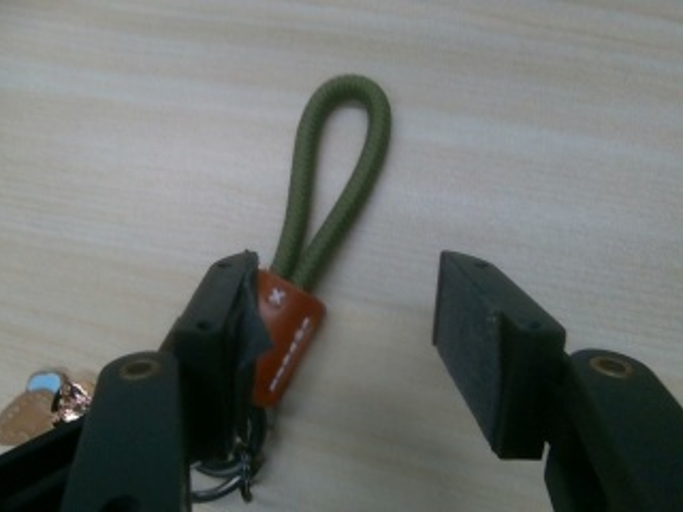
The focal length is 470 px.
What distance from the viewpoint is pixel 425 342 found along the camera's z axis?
0.447 feet

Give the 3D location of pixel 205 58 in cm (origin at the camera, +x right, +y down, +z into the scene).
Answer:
(-4.8, -7.0, 16.0)

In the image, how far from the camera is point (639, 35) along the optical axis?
0.472ft

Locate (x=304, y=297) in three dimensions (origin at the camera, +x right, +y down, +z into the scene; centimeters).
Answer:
(-1.1, 1.1, 12.8)

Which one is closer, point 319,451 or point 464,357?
point 464,357

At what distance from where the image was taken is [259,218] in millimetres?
148

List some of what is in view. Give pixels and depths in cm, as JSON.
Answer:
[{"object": "green-loop keychain", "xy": [331, 182], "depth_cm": 14.7}]

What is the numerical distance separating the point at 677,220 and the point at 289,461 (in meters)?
0.128

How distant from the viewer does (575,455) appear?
6.7 cm

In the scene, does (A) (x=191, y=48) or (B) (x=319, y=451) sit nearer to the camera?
(B) (x=319, y=451)

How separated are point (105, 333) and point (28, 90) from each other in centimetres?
10.0

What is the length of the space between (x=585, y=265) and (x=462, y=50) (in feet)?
0.248

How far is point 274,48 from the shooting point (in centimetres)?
15.7

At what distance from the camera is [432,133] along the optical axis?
146 millimetres

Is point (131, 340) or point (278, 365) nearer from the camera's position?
point (278, 365)

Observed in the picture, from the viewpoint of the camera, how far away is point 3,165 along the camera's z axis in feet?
0.534

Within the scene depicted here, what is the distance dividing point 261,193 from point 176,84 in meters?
0.053

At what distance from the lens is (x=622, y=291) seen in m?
0.133
